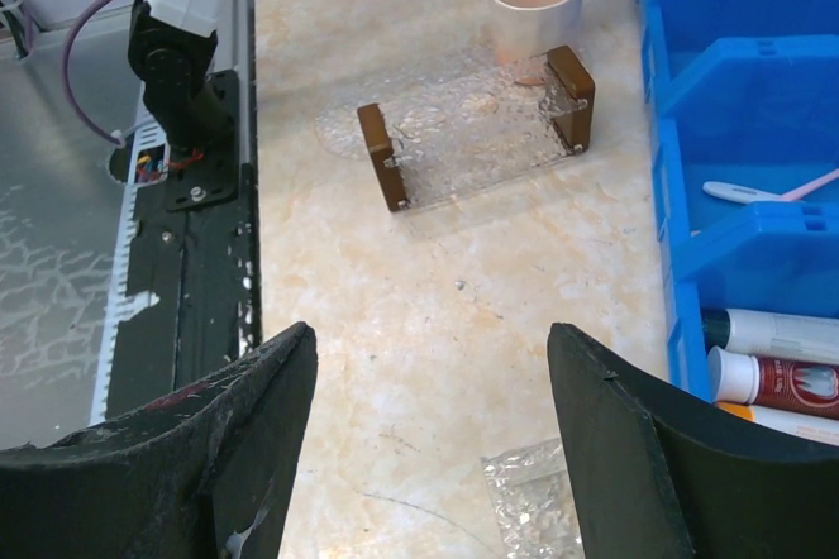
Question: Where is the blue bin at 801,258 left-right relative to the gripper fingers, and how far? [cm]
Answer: 21.2 centimetres to the right.

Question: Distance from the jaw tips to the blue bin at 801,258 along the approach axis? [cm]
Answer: Around 12.6 centimetres.

